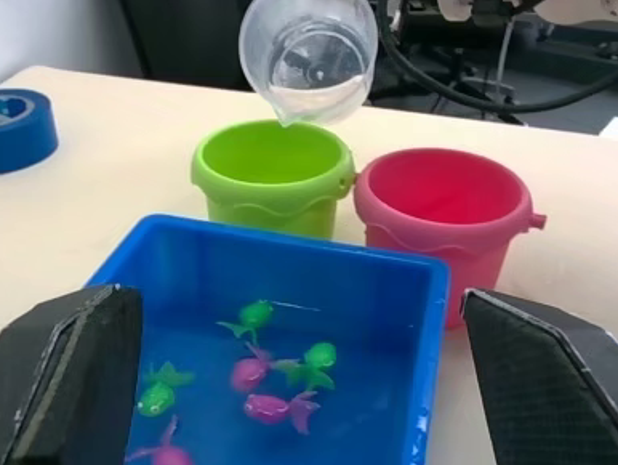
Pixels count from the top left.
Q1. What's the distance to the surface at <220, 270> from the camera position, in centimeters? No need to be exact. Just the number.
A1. 41

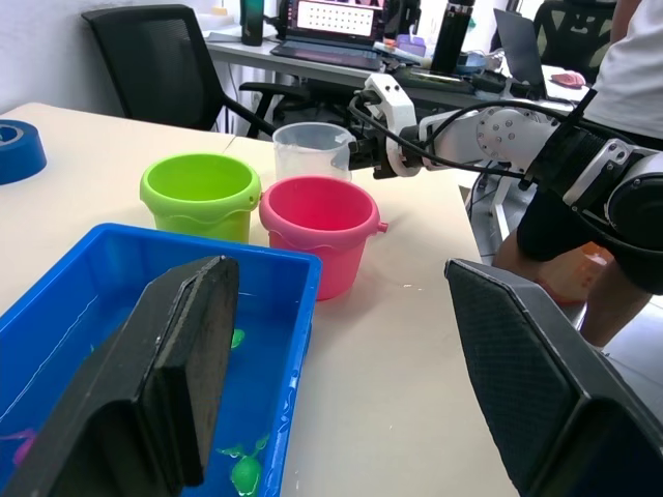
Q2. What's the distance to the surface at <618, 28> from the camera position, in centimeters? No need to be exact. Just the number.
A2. 84

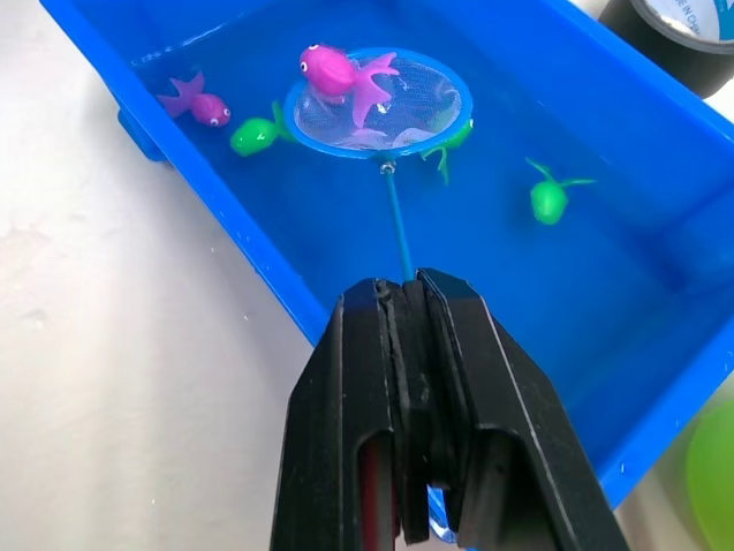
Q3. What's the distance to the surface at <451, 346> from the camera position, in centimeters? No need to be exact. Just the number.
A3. 6

